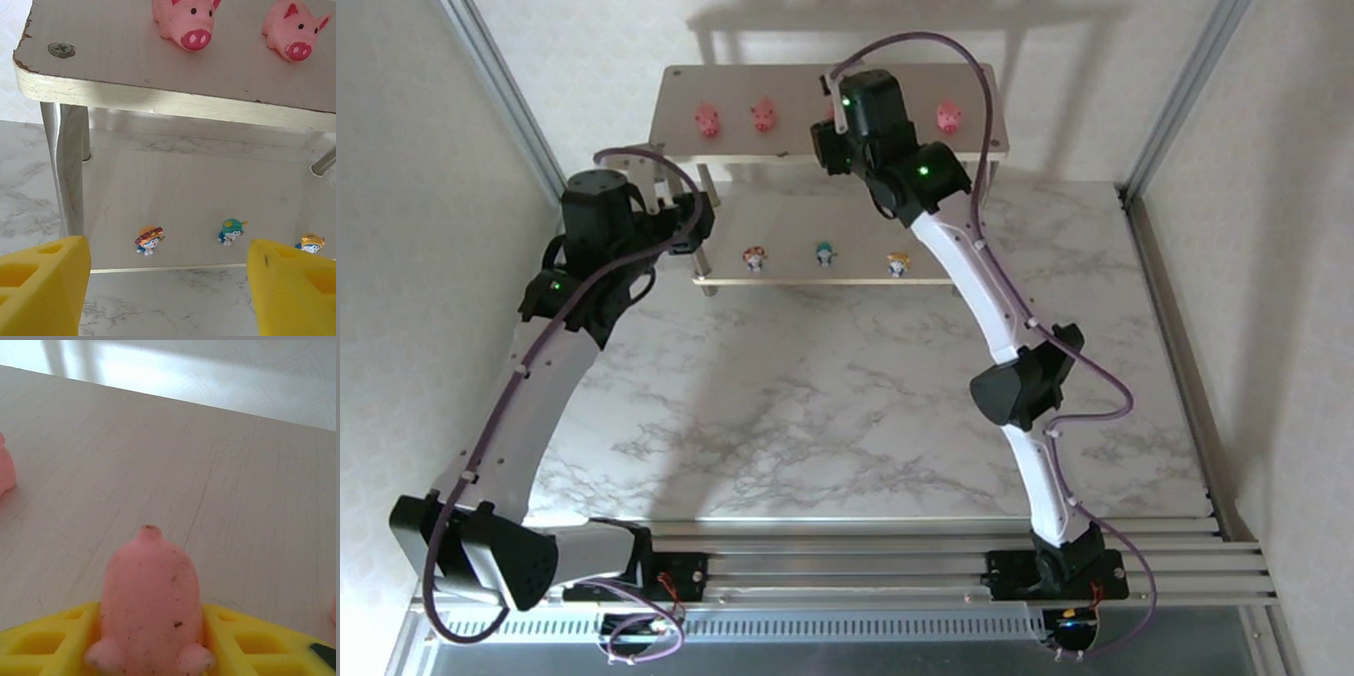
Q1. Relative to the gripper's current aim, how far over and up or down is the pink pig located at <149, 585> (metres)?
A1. left: 0.000 meters / up: 0.024 meters

